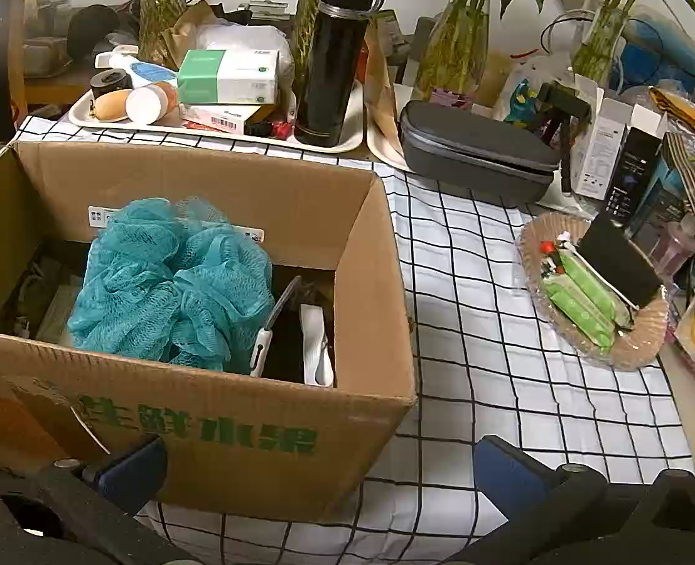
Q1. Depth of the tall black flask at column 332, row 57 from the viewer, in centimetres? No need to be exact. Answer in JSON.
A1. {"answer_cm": 55}

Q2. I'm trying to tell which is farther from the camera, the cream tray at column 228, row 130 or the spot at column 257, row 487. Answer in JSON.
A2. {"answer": "cream tray at column 228, row 130"}

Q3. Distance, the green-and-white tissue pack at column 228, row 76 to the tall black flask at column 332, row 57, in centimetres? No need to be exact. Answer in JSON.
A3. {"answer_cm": 14}

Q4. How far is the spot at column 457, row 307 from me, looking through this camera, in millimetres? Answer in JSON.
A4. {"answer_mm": 471}

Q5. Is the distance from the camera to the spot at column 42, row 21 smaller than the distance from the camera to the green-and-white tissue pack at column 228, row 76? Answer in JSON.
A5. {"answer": false}

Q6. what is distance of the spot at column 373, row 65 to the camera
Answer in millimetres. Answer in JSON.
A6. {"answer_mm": 613}

